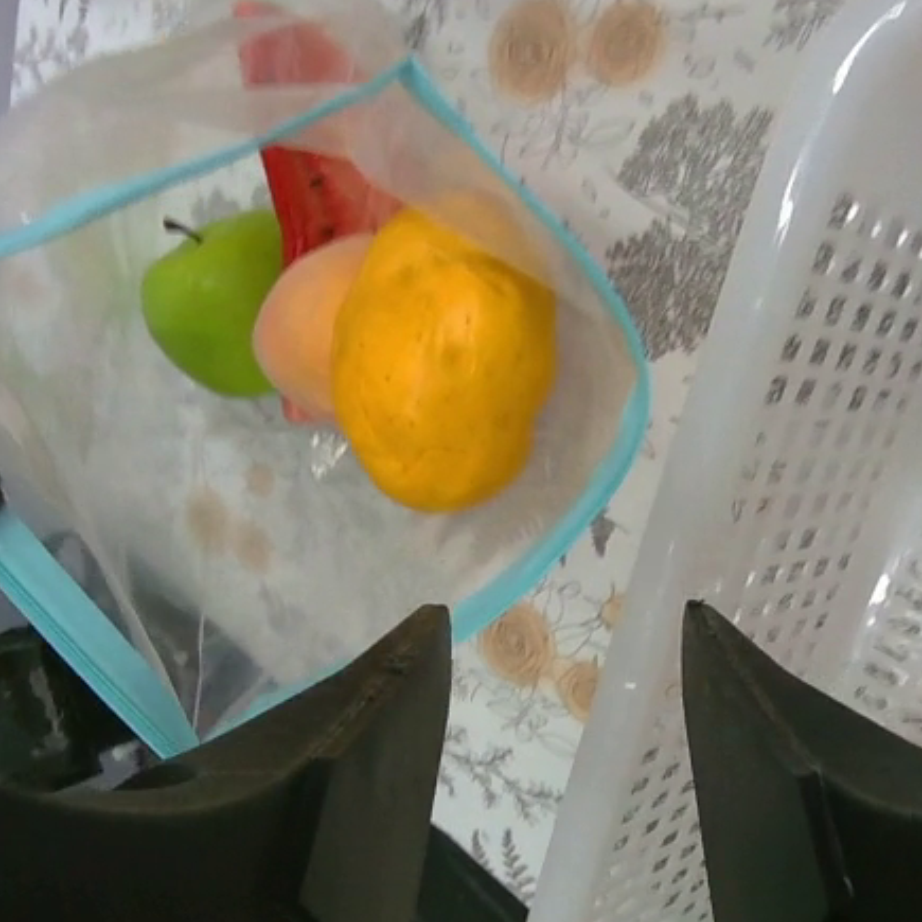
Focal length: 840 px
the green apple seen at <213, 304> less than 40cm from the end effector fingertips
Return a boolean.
True

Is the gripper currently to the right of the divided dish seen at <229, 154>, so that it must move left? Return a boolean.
This photo doesn't show any divided dish.

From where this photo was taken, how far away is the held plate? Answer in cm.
I can't tell, because I don't see any held plate.

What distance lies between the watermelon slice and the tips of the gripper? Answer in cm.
Around 23.9cm.

